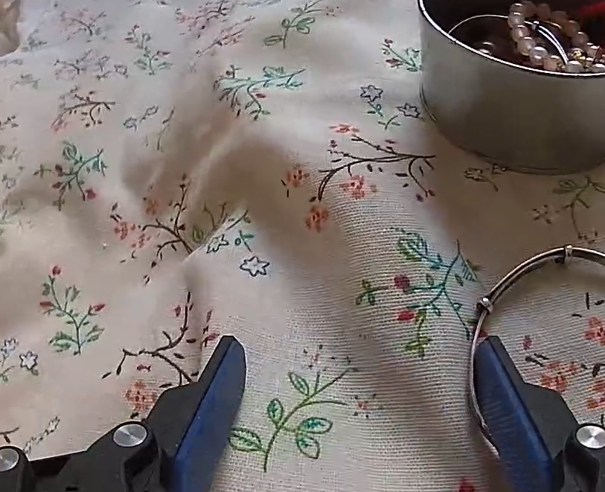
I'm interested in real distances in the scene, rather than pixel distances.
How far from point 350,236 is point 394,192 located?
21 millimetres

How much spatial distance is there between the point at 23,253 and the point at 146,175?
3.12 inches

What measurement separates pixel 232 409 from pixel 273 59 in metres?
0.171

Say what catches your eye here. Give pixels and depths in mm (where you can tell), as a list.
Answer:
- silver bangle (574, 341)
- floral cloth (76, 207): 226 mm

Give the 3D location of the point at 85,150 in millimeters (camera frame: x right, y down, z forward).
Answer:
(-124, -52, 236)

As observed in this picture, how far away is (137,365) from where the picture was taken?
0.478 ft

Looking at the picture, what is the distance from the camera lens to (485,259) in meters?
0.138

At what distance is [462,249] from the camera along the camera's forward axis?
0.460 feet

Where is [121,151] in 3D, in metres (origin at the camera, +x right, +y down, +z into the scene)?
(-0.107, -0.054, 0.252)

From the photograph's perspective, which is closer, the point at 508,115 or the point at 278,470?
the point at 278,470

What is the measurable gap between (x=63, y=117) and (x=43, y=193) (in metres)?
0.055

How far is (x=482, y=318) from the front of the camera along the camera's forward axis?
12.5cm

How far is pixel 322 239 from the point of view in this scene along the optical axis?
0.150m

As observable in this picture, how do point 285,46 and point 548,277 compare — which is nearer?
point 548,277

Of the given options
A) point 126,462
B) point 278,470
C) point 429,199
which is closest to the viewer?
point 126,462

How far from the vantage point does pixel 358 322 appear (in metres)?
0.136

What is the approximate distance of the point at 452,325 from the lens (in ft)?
0.407

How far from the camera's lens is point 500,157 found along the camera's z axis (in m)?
0.159
